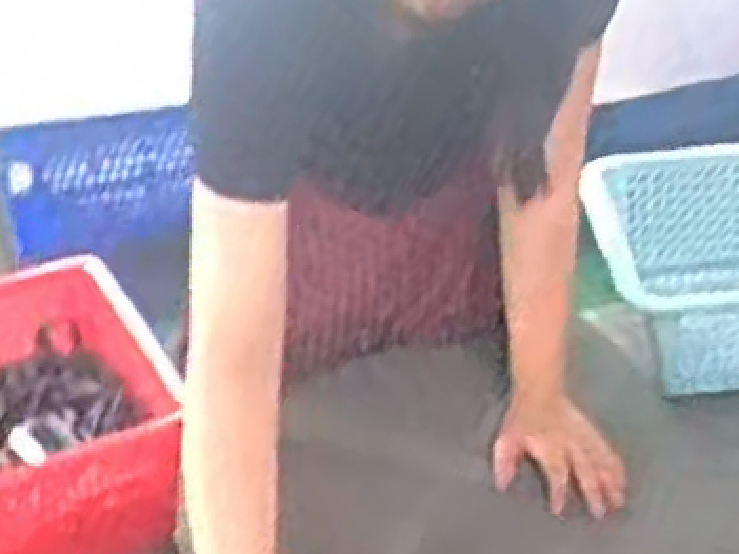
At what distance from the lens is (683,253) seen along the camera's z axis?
1.482m

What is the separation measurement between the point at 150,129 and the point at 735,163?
5.328 feet

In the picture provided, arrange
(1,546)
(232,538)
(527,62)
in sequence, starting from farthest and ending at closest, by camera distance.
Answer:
(527,62)
(1,546)
(232,538)

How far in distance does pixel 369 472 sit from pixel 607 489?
204 millimetres

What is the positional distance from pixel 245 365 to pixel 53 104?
6.174ft

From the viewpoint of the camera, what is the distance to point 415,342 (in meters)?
1.429

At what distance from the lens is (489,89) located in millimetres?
1374

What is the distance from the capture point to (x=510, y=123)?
1430mm

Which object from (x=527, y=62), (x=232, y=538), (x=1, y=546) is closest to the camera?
(x=232, y=538)

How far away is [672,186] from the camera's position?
4.668ft

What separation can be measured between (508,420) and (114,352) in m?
0.370

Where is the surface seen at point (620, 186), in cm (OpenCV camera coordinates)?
(24.1, -8.7, 144.6)

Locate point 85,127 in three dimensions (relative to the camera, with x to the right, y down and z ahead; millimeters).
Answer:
(-527, -278, 2864)

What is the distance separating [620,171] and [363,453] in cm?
37.5

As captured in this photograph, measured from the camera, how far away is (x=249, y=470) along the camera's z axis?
105.5 cm

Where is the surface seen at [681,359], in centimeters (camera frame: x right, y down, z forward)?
(27.0, 7.1, 129.7)

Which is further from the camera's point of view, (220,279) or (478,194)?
(478,194)

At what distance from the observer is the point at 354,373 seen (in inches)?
55.32

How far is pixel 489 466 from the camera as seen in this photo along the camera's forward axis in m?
1.293

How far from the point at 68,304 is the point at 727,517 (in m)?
0.601

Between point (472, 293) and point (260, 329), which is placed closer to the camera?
point (260, 329)

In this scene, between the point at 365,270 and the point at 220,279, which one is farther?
the point at 365,270

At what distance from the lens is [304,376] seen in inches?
57.23
